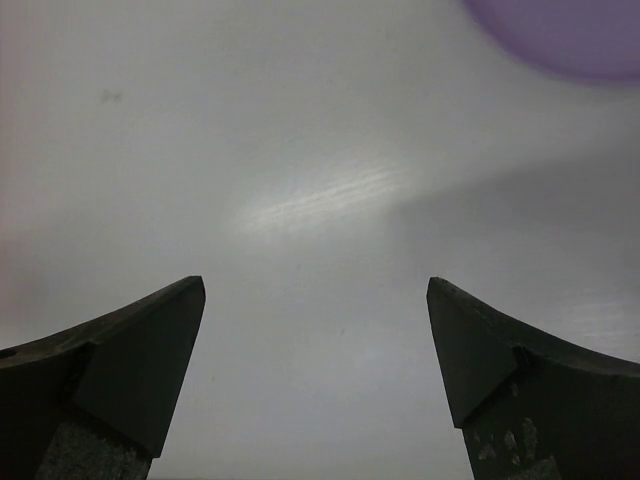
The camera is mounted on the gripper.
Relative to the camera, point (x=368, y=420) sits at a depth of 318mm.
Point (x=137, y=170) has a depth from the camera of 363mm.
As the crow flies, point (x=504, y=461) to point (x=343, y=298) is 224mm.
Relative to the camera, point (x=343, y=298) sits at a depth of 307mm.
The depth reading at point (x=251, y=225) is 327mm.
